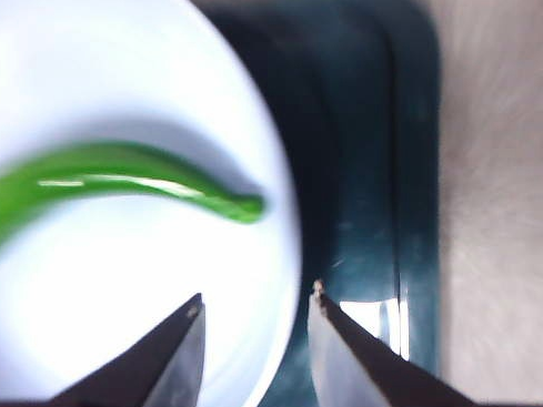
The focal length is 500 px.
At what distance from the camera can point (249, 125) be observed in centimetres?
16.3

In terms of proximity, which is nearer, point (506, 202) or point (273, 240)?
point (506, 202)

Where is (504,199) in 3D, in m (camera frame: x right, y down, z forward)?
(0.068, -0.001, 0.149)

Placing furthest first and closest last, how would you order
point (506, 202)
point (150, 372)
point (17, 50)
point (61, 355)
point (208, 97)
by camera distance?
point (61, 355)
point (17, 50)
point (208, 97)
point (506, 202)
point (150, 372)

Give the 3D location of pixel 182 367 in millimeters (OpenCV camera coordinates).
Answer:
(-18, 34, 101)

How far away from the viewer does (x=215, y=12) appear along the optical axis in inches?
6.74

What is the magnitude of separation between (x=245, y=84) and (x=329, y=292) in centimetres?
7.5

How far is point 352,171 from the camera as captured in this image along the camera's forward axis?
0.163m

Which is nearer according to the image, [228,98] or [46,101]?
[228,98]

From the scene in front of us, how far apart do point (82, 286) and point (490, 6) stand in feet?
0.602

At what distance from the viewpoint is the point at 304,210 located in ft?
0.562

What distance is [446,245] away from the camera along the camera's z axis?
0.515 ft

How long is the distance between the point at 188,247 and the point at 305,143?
6.1 cm

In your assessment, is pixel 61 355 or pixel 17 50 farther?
pixel 61 355

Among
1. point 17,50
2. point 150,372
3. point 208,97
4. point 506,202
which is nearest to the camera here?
point 150,372

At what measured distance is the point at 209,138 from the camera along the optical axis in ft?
0.562

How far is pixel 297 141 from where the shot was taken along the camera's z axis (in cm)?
16.9

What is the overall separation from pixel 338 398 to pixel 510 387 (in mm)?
82

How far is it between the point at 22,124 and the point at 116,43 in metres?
0.060

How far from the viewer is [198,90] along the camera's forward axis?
170 mm

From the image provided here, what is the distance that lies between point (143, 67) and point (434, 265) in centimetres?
12.0

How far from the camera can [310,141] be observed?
167 mm

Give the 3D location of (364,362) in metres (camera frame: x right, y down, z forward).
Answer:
(0.017, 0.029, 0.093)
